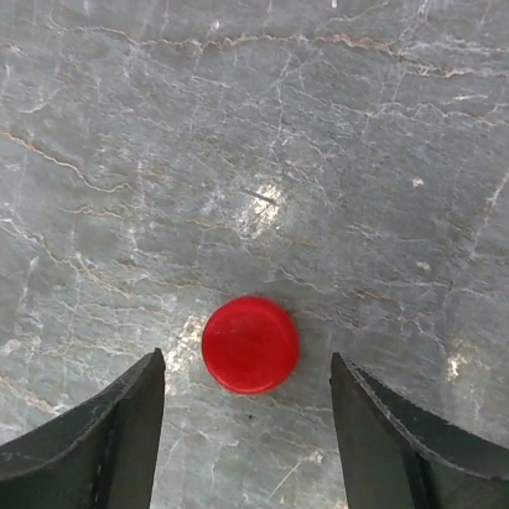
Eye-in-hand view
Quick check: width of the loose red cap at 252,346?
I'd say 1.3 inches.
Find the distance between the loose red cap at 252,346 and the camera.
I'd estimate 6.1 inches.
